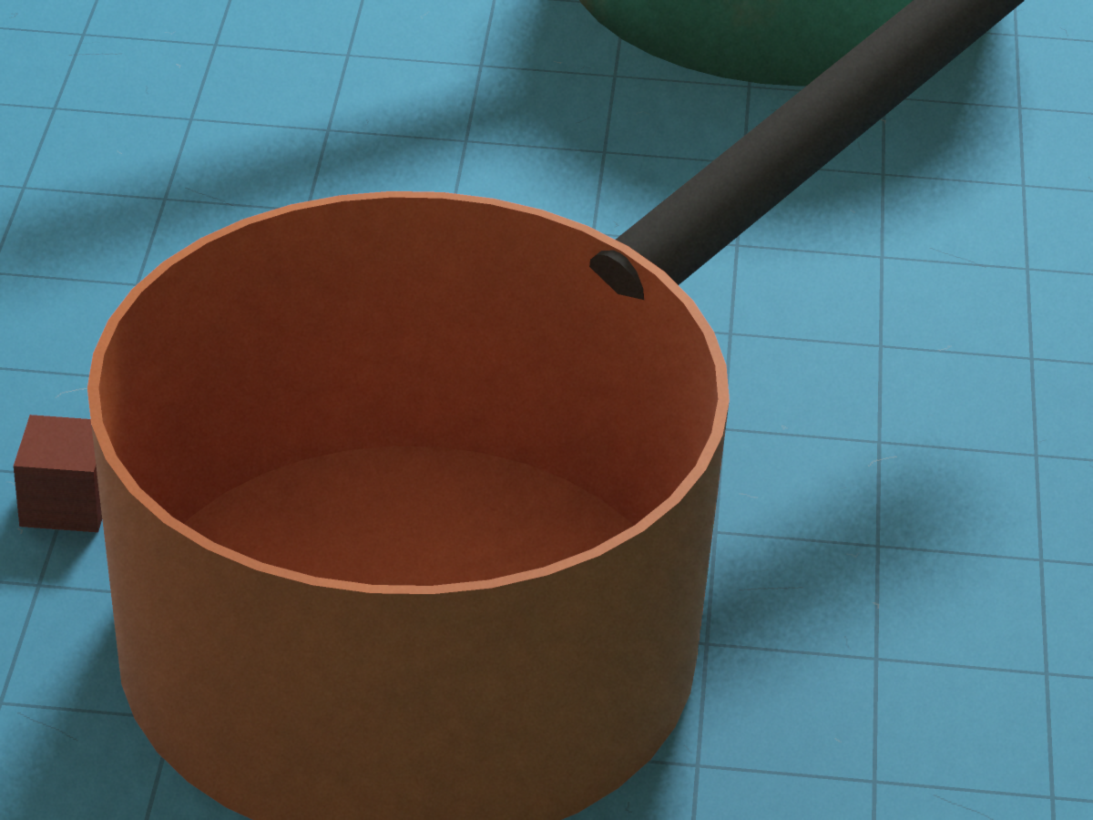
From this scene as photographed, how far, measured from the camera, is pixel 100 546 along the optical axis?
0.901 meters

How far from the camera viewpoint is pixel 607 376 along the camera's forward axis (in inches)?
35.05

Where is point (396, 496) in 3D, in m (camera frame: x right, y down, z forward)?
(-0.045, 0.026, 0.916)

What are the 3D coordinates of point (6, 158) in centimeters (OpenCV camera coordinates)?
(-18.5, -8.6, 105.1)

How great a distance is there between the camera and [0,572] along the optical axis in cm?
89.1

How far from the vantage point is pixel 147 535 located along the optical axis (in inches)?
30.66

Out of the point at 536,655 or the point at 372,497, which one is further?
the point at 372,497

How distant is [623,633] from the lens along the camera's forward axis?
31.13 inches

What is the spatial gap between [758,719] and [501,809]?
0.087 meters

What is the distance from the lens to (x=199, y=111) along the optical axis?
1077mm

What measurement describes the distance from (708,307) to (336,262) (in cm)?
15.9

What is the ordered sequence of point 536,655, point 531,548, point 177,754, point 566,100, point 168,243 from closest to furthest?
point 536,655, point 177,754, point 531,548, point 168,243, point 566,100

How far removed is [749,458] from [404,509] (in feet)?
0.359

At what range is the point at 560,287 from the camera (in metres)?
0.884

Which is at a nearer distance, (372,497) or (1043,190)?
(372,497)

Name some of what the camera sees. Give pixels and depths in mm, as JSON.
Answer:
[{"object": "cube", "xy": [57, 476], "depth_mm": 892}]

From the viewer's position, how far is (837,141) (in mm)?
899

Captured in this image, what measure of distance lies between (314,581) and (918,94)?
0.426 meters
